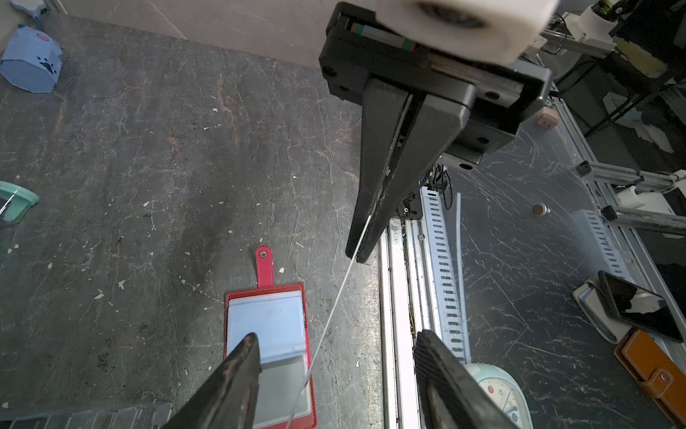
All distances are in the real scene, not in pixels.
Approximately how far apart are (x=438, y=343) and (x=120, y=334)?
38.7 centimetres

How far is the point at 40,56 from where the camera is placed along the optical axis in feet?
1.310

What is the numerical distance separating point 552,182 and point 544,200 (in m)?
0.069

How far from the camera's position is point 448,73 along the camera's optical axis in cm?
10.8

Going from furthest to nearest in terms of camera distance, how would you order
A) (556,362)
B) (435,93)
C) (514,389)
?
1. (556,362)
2. (514,389)
3. (435,93)

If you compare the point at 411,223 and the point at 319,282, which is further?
the point at 411,223

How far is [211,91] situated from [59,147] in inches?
9.87

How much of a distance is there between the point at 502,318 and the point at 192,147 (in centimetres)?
58.3

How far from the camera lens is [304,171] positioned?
1.530ft

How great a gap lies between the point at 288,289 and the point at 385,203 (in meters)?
0.286

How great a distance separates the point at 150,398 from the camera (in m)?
0.293

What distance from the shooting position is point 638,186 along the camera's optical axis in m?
0.617

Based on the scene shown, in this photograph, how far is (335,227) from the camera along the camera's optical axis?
1.411 ft

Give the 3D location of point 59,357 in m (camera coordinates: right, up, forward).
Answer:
(-0.320, -0.151, 0.291)

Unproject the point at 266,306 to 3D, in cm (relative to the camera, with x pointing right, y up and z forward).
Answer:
(-10.3, -11.5, 34.9)

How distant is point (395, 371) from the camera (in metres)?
0.362

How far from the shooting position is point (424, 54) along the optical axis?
10.7 cm

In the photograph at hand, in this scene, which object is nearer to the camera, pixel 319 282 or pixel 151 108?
pixel 319 282

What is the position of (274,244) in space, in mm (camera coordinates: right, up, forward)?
(-107, -42, 397)

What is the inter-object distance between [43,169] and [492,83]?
57.6 cm

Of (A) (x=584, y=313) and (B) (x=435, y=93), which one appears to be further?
(A) (x=584, y=313)

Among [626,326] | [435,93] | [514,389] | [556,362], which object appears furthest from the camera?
[626,326]

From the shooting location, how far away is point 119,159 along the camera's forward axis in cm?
40.4
